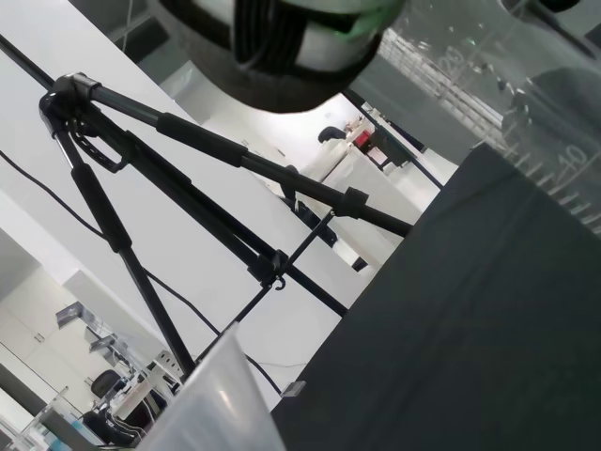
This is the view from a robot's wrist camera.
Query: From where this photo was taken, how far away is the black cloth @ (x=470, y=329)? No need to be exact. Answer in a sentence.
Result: The depth is 38 cm.
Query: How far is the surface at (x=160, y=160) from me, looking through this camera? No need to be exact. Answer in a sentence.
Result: I'd say 89 cm.
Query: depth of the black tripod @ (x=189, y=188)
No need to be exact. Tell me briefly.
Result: Roughly 92 cm from the viewpoint.
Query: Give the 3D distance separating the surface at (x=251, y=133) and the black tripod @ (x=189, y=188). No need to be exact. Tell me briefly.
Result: Close to 815 cm.
